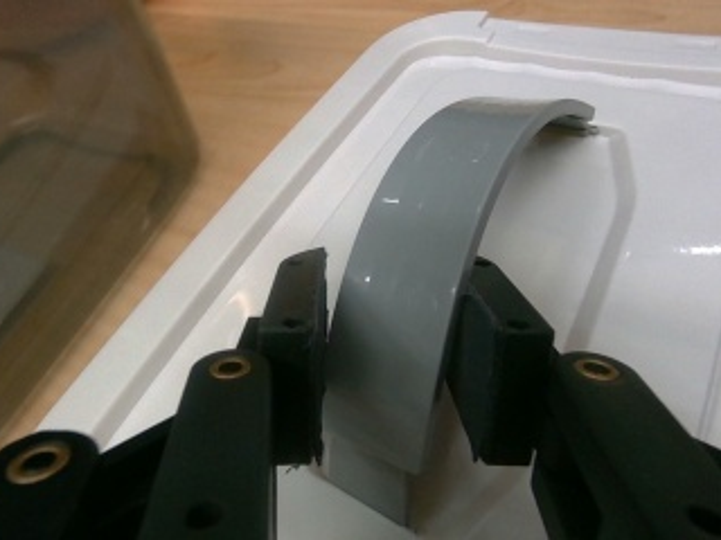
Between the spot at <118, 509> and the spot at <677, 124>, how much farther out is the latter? 104 mm
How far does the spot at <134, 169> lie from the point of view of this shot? 195 mm
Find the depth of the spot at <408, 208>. 92 mm
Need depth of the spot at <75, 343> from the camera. 153 mm
